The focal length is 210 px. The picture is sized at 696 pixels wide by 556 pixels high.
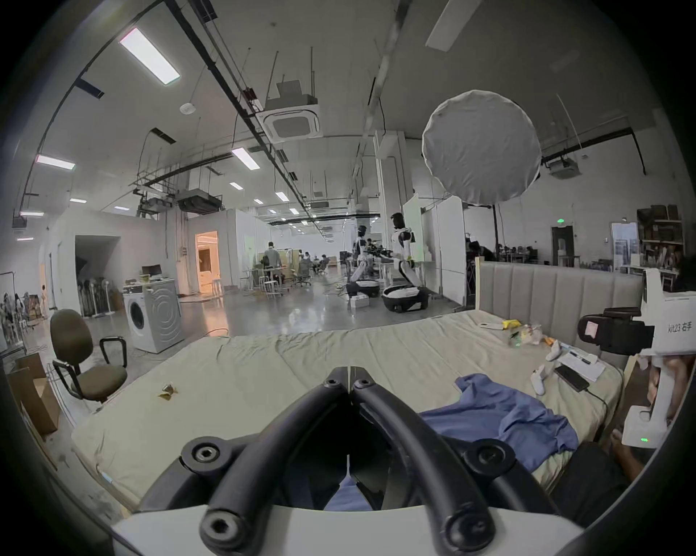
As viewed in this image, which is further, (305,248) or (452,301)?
(305,248)

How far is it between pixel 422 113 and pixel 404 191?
2542mm

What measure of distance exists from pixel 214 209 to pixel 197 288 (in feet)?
9.61

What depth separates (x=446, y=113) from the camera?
35.90 inches

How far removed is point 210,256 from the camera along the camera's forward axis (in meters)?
6.52

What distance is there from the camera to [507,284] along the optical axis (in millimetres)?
1007

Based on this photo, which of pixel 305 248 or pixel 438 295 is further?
pixel 305 248

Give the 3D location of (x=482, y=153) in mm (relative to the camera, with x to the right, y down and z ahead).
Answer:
(873, -820, 995)

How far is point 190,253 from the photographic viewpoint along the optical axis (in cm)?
615.5

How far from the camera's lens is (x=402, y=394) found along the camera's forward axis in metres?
0.58

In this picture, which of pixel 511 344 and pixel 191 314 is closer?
pixel 511 344

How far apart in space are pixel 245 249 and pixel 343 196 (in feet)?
14.54

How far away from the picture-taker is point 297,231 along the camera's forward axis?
748.9 cm

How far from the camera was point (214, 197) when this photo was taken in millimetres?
6106

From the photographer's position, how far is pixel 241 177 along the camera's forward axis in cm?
658.6

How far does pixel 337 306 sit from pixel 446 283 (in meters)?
2.13

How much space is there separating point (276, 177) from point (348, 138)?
3.00 meters

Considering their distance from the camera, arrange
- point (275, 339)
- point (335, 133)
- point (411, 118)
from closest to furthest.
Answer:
point (275, 339) < point (411, 118) < point (335, 133)

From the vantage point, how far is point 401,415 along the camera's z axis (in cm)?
6.6

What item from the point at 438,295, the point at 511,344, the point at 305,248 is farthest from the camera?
the point at 305,248

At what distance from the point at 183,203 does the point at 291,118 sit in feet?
17.06

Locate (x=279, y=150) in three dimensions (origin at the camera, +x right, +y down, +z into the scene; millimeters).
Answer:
(-2511, -4700, 6360)

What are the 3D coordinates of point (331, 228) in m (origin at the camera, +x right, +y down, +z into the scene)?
(-0.634, -1.920, 7.644)
